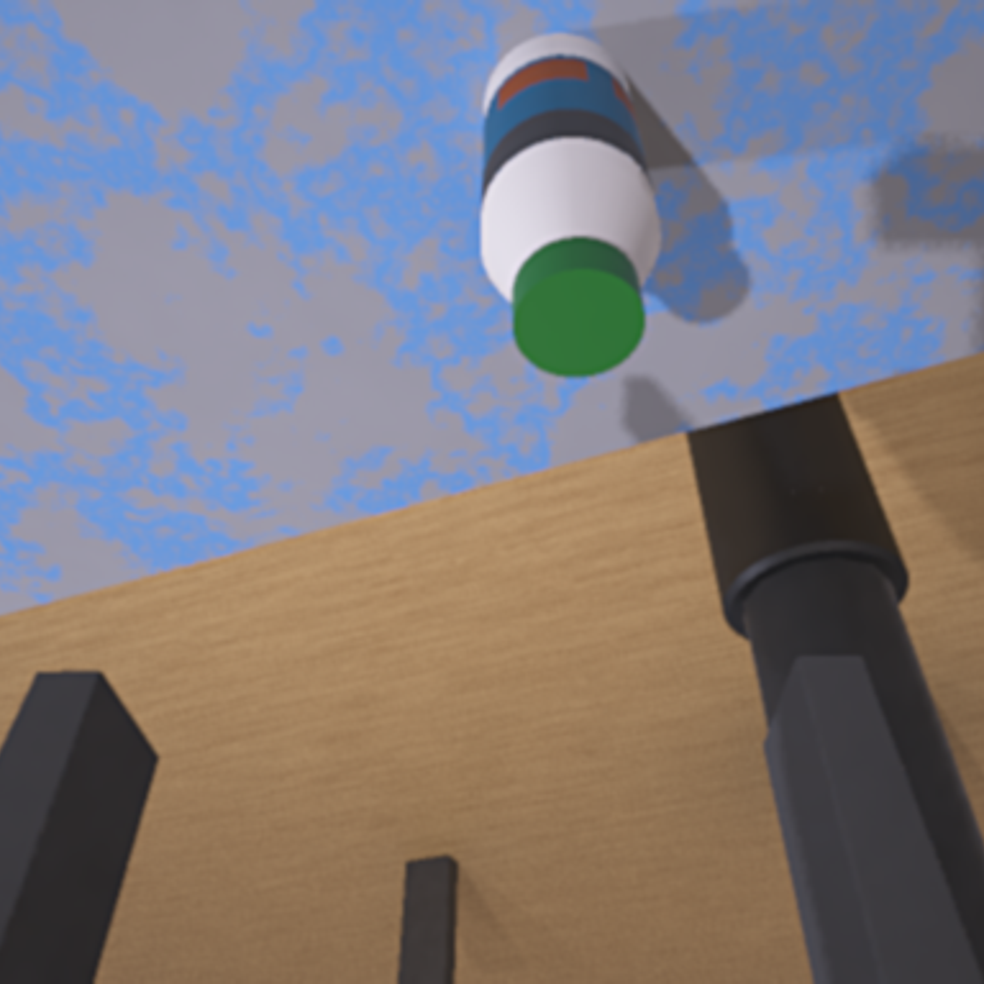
<question>Please say distance from gripper finger tip until the point at (370,308). Use cm. Digits only.</question>
<answer>23.2</answer>
<question>Is the tool tip left of the bottle?</question>
<answer>yes</answer>
<question>How much approach distance remains between the fingertips and the bottle? Use cm. Digits only.</question>
<answer>12.4</answer>
<question>Need the left-right offset of the point at (70,354) wrt the fingertips. Use cm. Digits only. Use signs: + is right.</question>
<answer>-16.1</answer>
<question>Relative to where the hand is now, is the point at (401,454) left or right?</question>
<answer>left</answer>
<question>fingertips to the point at (401,454), forward component along the approach axis only? Use cm. Digits only.</question>
<answer>21.3</answer>
